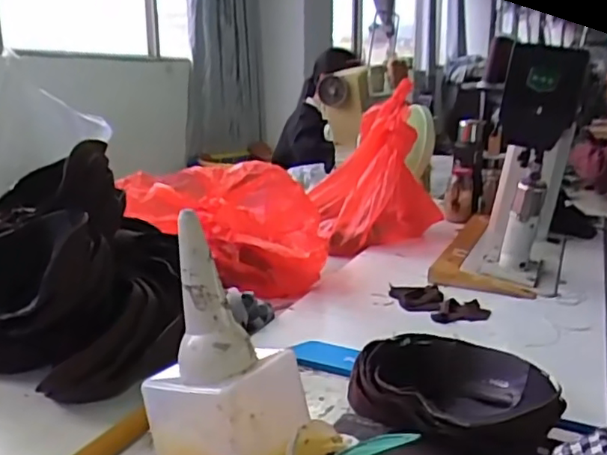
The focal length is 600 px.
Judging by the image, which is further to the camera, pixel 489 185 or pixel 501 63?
pixel 489 185

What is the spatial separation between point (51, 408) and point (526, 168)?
3.211 feet

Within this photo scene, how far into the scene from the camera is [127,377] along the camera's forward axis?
71.2cm

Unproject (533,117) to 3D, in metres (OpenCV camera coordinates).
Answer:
(0.419, -0.200, 1.105)

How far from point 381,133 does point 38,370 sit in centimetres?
101.3

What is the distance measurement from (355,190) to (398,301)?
465mm

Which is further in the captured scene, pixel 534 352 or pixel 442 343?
pixel 534 352

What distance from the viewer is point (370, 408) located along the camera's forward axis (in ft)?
2.220

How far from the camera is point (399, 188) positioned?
1.514 meters

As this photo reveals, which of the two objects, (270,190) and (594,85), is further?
(270,190)

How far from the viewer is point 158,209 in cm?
126.3

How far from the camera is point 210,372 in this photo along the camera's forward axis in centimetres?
53.5

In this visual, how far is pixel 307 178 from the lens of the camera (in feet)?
6.247

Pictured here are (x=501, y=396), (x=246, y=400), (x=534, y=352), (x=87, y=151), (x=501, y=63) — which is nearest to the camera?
(x=246, y=400)

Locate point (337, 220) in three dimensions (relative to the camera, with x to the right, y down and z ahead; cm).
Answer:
(8.5, -1.8, 151.6)

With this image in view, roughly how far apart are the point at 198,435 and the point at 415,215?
1.177 metres

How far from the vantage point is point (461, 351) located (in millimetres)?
716

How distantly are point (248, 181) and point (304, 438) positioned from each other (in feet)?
2.709

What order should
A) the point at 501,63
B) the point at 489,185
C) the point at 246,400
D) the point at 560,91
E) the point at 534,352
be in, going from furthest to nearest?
the point at 489,185 > the point at 501,63 > the point at 560,91 > the point at 534,352 > the point at 246,400

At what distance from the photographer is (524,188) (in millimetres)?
1216

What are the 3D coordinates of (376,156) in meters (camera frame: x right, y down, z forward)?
(0.183, -0.179, 1.505)

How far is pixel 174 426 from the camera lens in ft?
1.810

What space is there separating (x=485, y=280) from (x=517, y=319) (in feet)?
0.565
